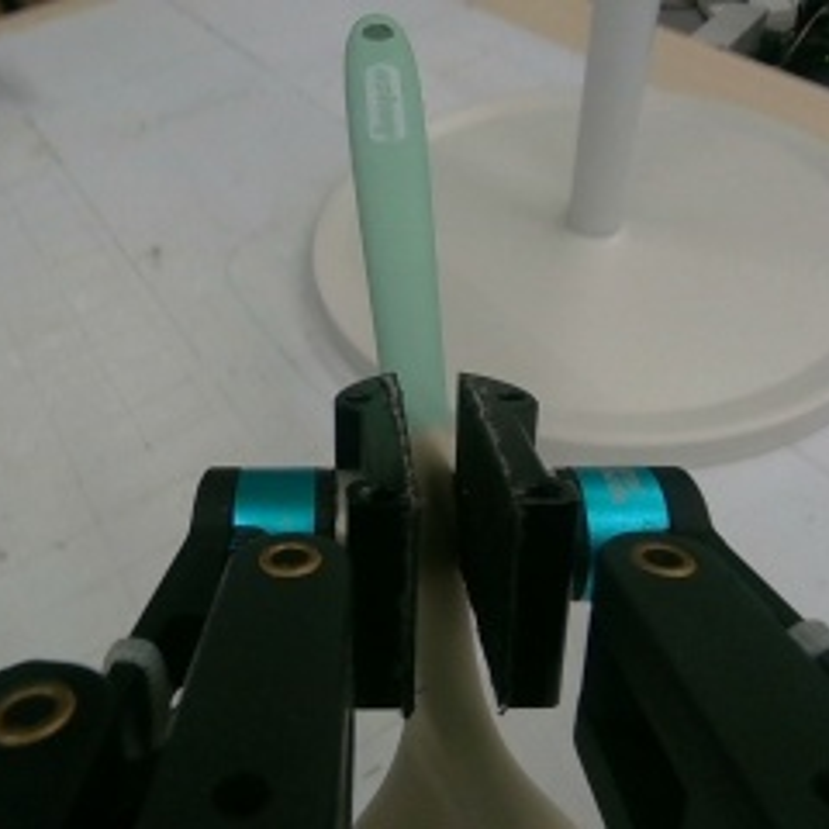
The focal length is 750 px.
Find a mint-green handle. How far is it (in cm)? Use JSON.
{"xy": [395, 208], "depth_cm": 12.6}
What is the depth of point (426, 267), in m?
0.13
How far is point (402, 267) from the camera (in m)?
0.13
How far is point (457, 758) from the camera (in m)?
0.09
